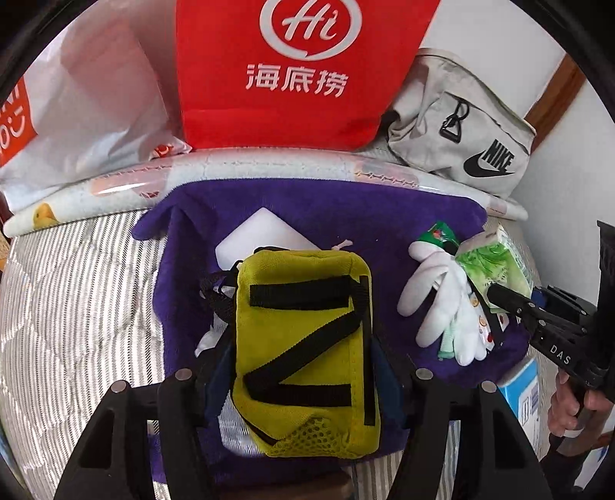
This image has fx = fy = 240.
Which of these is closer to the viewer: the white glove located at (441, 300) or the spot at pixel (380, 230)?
The white glove located at (441, 300).

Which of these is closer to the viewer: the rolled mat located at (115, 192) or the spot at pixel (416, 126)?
The rolled mat located at (115, 192).

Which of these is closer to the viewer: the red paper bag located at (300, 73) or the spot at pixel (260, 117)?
The red paper bag located at (300, 73).

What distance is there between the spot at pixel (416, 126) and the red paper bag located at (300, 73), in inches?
6.6 inches.

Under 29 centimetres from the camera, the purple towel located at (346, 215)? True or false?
True.

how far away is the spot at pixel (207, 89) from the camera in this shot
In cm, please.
16.1 centimetres.

